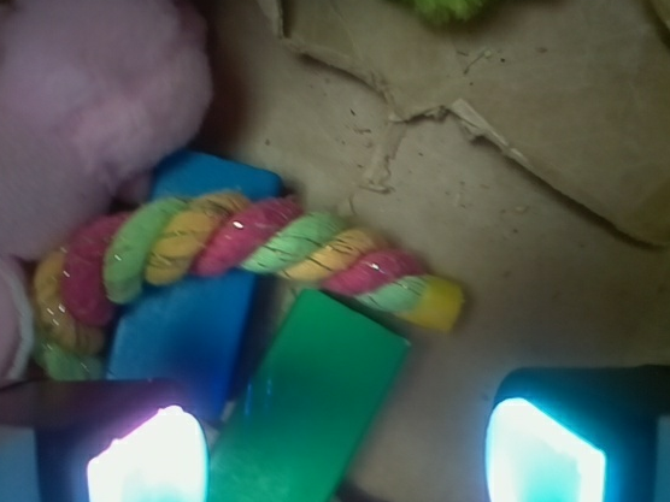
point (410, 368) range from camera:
0.119 m.
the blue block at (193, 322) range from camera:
0.100 m.
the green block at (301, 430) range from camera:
0.096 m.
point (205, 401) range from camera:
0.098 m.
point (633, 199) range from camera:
0.112 m.
